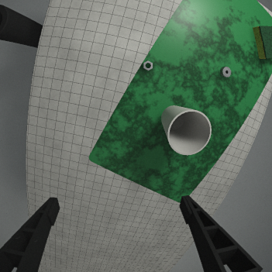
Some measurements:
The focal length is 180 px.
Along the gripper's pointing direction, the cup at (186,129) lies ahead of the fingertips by 27.3 cm.
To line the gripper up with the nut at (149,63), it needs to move 6.7 cm to the right.
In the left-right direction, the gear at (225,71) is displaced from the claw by 26.1 cm to the right.
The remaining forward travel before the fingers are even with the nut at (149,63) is 29.5 cm.
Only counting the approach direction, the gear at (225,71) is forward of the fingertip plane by 30.2 cm.
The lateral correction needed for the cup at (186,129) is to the right.
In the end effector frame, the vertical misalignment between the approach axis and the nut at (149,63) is 11.7 cm up.
